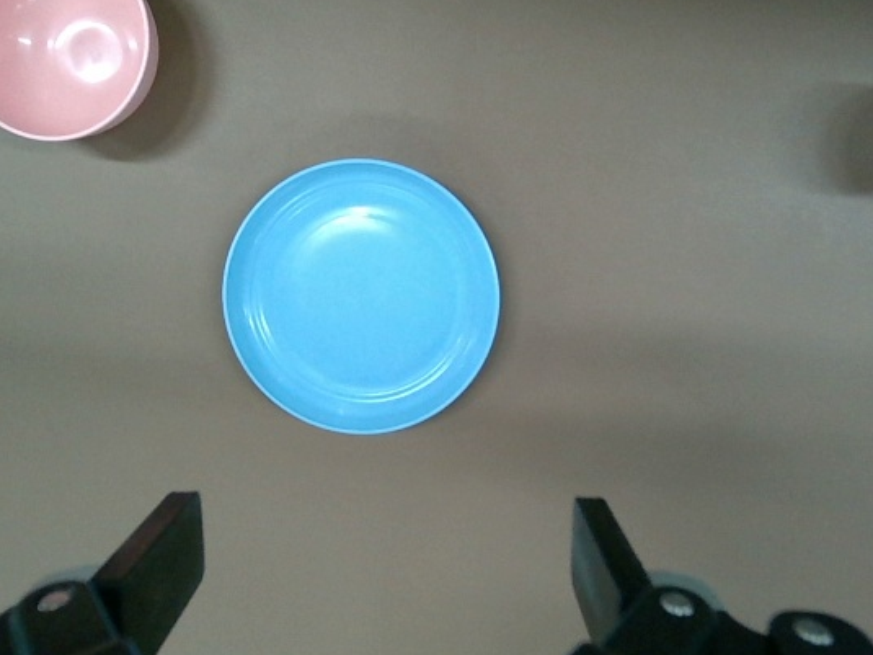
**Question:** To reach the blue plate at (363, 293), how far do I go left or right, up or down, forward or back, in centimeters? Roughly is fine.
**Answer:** Left by 4 centimetres, up by 2 centimetres, forward by 31 centimetres

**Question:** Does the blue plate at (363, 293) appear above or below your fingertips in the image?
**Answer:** Above

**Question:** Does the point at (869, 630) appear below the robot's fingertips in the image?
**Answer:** Yes

